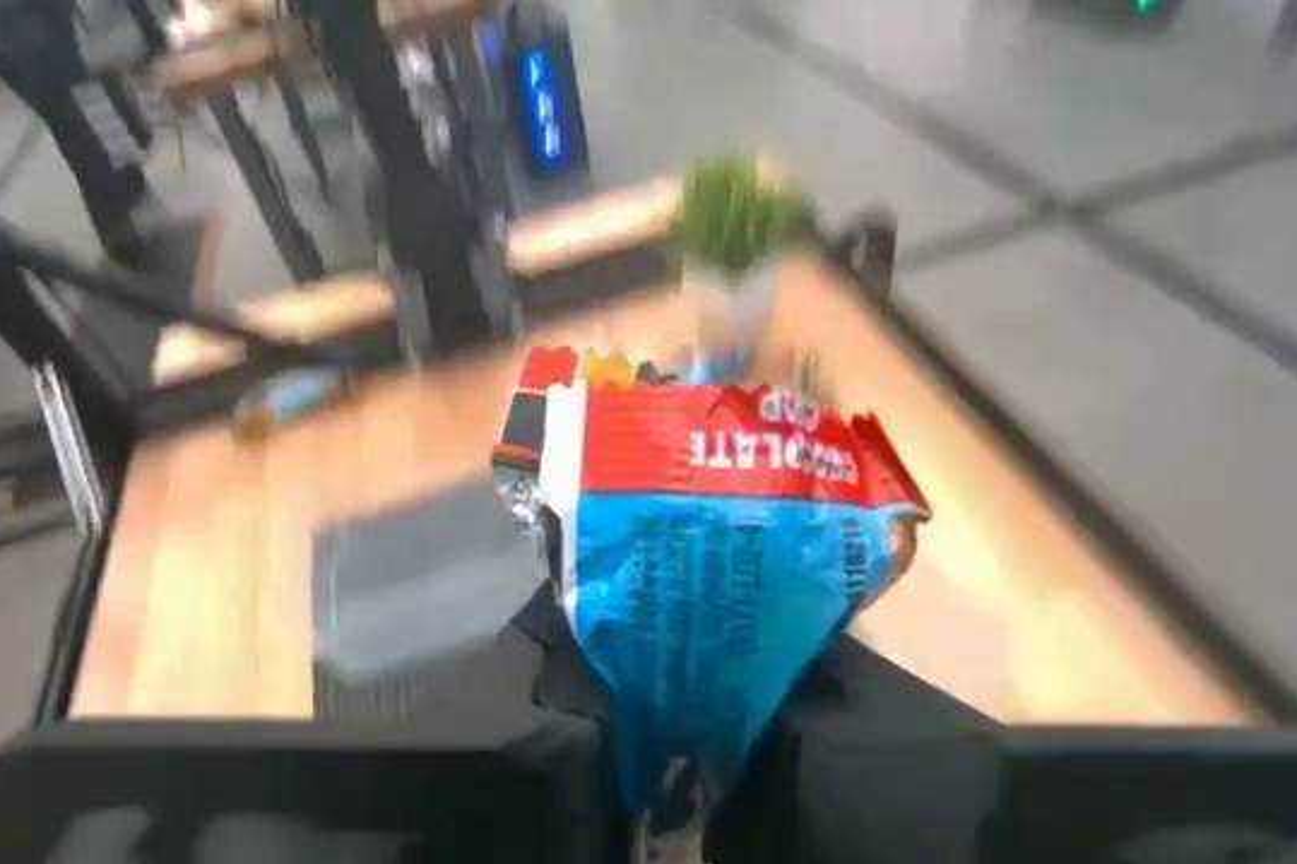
small green plant position in the image - (735, 215)
pixel of the blue wrapper - (711, 602)
